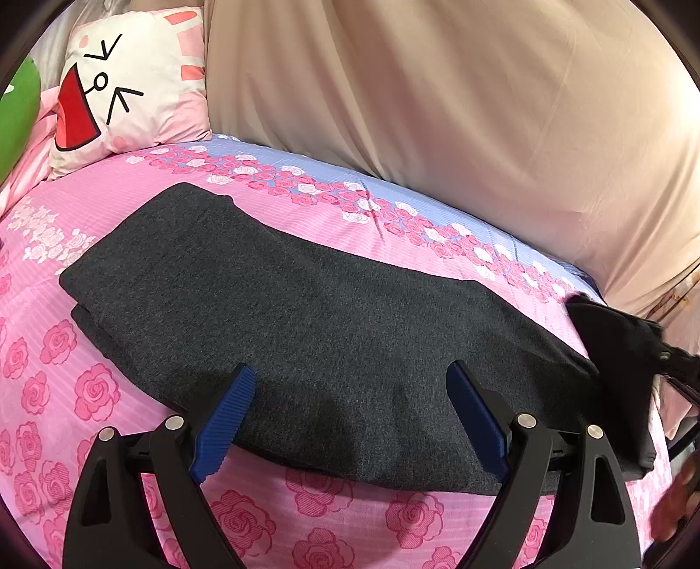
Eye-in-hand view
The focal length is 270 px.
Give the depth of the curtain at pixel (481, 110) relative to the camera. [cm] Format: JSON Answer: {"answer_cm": 29.1}
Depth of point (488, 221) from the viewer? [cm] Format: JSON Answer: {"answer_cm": 46.0}
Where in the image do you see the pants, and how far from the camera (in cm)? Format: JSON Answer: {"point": [306, 315], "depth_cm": 16.6}
